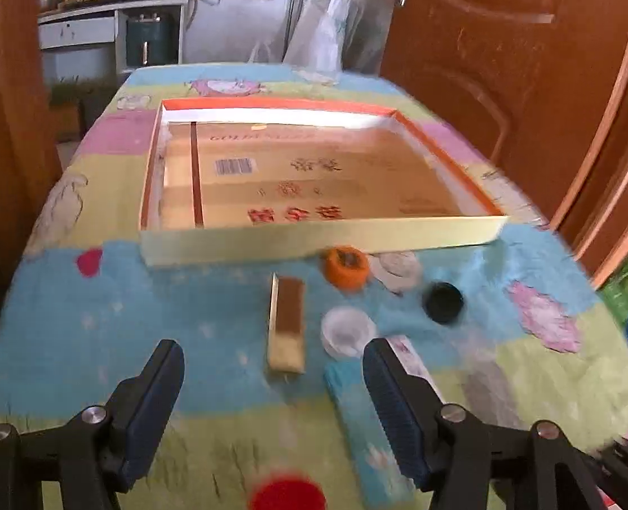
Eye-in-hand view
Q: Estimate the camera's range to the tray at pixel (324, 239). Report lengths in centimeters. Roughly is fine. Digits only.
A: 23
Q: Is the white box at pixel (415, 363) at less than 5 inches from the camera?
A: No
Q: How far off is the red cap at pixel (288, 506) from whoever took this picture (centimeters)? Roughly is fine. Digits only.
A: 11
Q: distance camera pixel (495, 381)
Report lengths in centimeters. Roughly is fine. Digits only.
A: 19
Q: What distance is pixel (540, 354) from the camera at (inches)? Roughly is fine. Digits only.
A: 9
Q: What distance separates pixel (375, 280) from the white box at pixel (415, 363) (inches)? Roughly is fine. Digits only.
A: 3
